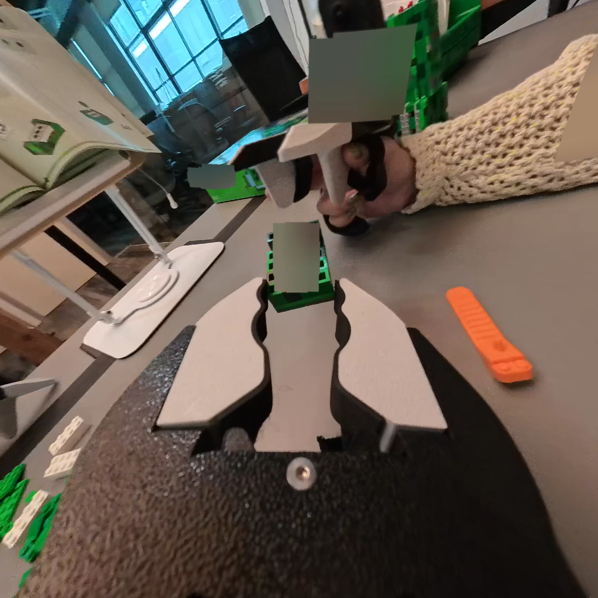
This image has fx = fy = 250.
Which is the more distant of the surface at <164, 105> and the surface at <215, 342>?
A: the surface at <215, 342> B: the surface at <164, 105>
B
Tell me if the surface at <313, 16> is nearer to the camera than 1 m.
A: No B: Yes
A
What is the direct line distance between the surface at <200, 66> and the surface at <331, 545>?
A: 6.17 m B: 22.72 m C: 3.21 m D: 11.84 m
A
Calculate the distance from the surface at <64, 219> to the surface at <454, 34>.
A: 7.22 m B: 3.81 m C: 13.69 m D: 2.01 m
B
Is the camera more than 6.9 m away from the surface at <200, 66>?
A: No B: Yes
A
